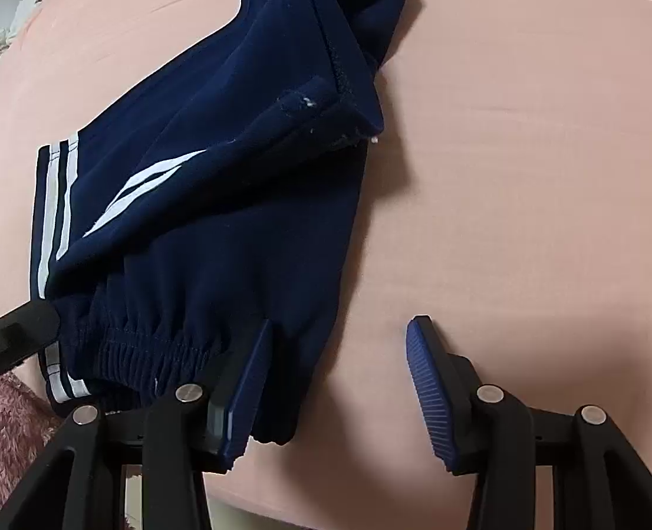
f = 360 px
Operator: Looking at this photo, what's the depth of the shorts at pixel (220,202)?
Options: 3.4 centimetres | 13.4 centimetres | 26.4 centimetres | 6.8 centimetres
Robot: 13.4 centimetres
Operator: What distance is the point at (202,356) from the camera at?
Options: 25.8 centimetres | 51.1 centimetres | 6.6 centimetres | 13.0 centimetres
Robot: 13.0 centimetres
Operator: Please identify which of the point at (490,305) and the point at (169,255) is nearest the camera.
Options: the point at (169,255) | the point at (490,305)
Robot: the point at (490,305)
